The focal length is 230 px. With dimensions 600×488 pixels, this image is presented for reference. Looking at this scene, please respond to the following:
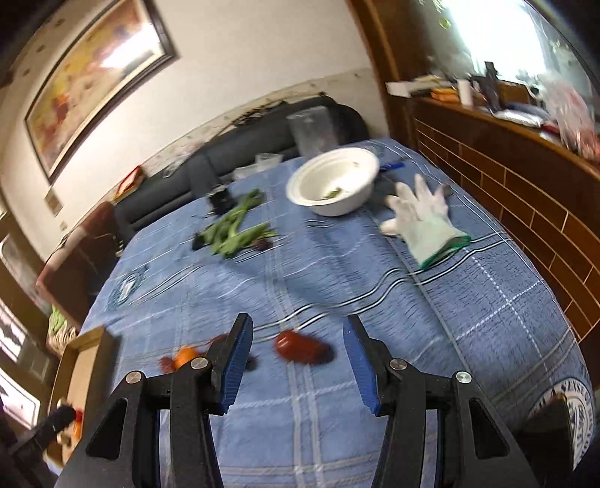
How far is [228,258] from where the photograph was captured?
359mm

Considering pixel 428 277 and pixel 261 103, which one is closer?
pixel 428 277

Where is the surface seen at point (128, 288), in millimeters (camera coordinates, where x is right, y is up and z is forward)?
(-395, -69, 432)

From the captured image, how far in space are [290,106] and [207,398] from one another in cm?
141.1

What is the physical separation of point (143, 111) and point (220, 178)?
859 mm

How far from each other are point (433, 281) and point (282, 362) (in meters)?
0.173

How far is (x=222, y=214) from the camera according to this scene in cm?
50.1

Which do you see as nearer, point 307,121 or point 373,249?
point 373,249

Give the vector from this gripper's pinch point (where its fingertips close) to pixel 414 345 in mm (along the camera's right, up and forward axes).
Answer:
(96, -35, 34)

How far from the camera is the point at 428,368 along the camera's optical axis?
14.1cm

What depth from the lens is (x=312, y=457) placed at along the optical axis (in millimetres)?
124

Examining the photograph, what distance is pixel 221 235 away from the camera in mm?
407

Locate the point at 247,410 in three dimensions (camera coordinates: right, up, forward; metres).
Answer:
(-0.045, -0.139, 0.176)

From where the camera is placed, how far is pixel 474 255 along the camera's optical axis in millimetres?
193

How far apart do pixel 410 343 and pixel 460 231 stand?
0.503 ft

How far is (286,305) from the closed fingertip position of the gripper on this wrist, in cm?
11.6

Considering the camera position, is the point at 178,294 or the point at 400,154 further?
the point at 400,154

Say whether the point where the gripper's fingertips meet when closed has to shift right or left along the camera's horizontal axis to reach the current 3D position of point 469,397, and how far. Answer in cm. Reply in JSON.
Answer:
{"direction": "right", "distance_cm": 5.5}

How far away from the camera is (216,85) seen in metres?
1.083

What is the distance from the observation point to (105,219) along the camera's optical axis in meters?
1.371

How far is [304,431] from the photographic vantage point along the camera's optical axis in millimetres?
146

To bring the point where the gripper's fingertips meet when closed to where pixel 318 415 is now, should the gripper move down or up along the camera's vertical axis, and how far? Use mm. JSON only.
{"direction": "down", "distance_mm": 91}

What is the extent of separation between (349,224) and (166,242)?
45.7 centimetres

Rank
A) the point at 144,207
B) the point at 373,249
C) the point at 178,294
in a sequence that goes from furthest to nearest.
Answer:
the point at 144,207 → the point at 178,294 → the point at 373,249

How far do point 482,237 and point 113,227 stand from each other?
210.1 cm

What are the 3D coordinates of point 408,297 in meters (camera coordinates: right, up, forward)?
(0.100, -0.035, 0.187)

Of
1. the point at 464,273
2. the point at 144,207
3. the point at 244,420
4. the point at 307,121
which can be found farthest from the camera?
the point at 144,207
